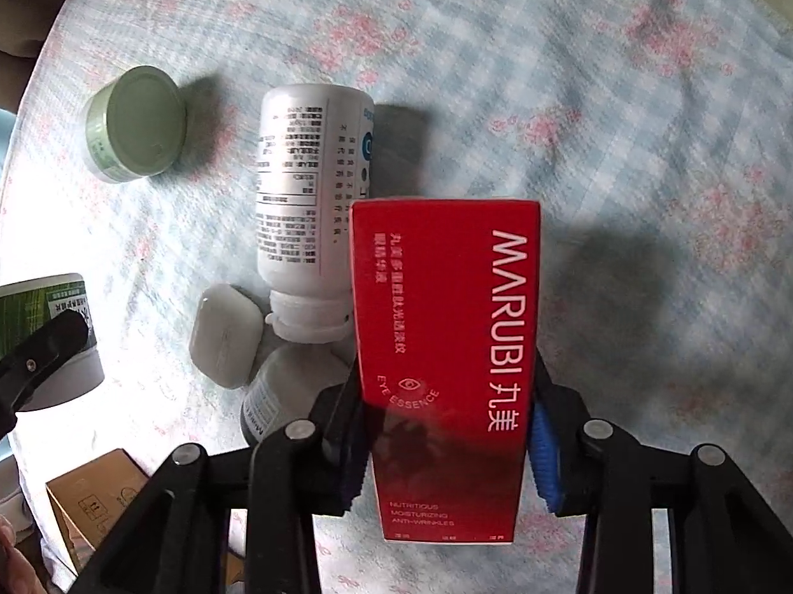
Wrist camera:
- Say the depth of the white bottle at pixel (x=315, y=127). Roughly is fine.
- 142 mm
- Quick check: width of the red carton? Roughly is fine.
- 40 mm
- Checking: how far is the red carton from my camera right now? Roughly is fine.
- 84 mm
